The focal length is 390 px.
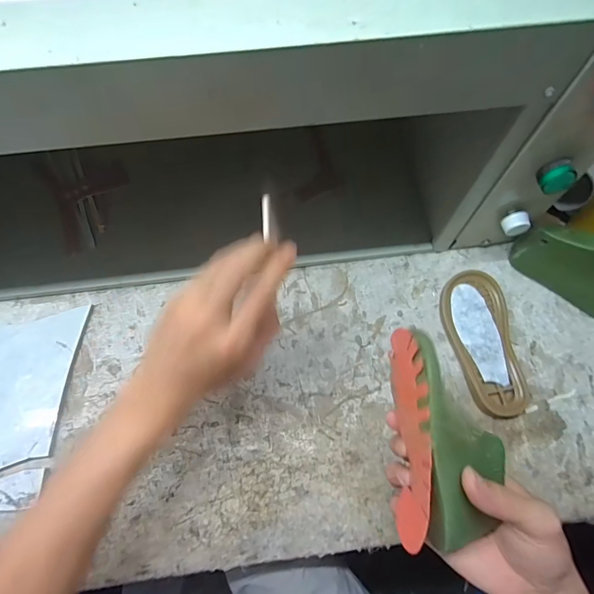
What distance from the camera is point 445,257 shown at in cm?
47.1

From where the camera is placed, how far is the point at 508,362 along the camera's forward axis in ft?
1.341

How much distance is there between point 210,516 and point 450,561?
0.212 metres

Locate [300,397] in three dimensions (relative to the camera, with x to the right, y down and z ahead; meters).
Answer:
(0.004, 0.106, 0.410)

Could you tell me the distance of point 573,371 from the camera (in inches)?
16.28

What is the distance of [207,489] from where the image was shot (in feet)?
1.226

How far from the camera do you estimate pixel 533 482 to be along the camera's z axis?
0.373m

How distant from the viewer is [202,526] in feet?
1.181

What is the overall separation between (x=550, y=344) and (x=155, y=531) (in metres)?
0.447

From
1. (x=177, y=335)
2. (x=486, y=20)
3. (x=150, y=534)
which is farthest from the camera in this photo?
(x=150, y=534)

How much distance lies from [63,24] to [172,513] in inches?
14.98

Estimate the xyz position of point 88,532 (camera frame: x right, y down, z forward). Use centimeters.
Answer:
(-14.5, 16.5, 26.7)

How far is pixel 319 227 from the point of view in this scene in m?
0.484

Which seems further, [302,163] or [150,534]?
[302,163]

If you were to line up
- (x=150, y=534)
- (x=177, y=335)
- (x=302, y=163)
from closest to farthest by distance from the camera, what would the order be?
(x=177, y=335)
(x=150, y=534)
(x=302, y=163)

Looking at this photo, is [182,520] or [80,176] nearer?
[182,520]

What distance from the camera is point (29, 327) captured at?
1.426 feet

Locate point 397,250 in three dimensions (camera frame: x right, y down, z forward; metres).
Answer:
(0.120, -0.055, 0.473)

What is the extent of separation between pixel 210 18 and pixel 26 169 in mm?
379

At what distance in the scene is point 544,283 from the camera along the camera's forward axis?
45.8 cm

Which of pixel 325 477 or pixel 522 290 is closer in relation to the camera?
pixel 325 477

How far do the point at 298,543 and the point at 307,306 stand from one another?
237 millimetres

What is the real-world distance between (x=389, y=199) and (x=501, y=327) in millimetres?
199
